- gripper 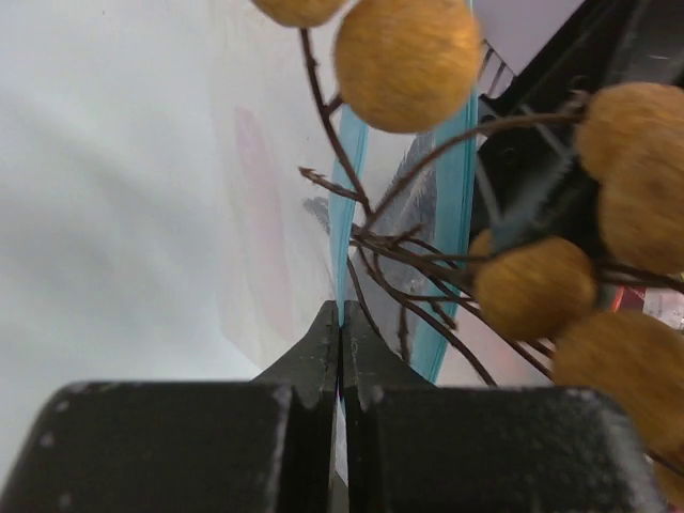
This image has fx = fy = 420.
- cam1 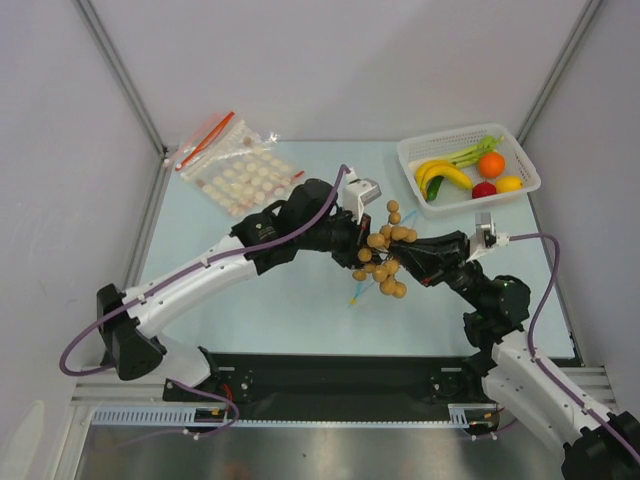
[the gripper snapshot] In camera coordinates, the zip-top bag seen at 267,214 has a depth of 43 centimetres.
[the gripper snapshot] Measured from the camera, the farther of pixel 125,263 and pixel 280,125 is pixel 280,125.
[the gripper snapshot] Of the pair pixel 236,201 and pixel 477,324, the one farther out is pixel 477,324.
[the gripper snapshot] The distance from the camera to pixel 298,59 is 46 centimetres.
